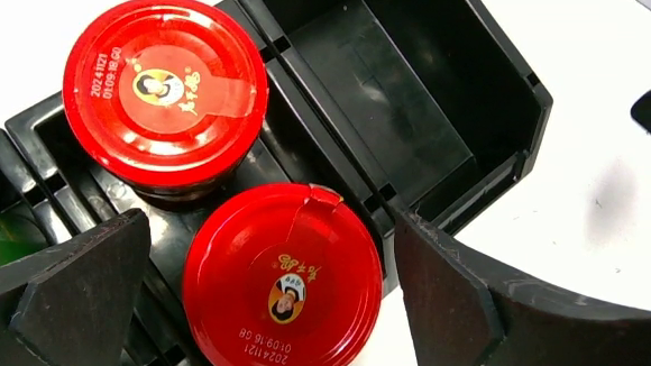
Estimate the straight-line distance from the gripper tips to the wide red-lidded dark jar at [283, 283]. Measure in cm. Round it. Answer in a sentence.
Answer: The separation between the fingertips and the wide red-lidded dark jar at [283, 283] measures 2 centimetres.
